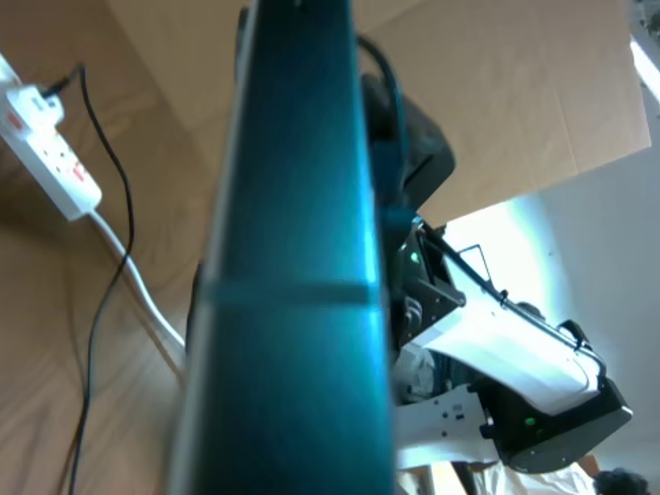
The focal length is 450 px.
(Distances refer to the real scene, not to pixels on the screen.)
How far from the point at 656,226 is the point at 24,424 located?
444.8cm

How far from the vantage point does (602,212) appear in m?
3.747

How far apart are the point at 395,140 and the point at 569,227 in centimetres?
406.3

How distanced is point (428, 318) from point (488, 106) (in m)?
0.654

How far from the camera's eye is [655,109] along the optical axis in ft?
11.245

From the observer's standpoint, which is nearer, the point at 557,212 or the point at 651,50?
the point at 651,50

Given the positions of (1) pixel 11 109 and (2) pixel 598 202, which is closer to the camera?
(1) pixel 11 109

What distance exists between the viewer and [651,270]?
3.906m

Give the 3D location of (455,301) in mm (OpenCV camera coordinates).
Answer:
(80, 35, 295)

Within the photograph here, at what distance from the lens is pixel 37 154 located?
46.9 cm

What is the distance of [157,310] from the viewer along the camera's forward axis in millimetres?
603

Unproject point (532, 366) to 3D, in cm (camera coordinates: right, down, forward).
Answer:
(15.5, 9.2, 35.8)

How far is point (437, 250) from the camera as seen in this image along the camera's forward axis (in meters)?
0.332

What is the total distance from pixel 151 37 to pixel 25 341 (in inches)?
25.29

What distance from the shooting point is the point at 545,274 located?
13.097ft

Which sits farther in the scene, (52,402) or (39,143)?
(39,143)

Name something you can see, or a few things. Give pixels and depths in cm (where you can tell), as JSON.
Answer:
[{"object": "black cable", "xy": [131, 208]}, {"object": "phone", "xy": [293, 261]}, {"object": "white socket", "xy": [26, 112], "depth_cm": 43.6}]

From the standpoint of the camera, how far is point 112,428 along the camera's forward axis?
459 millimetres
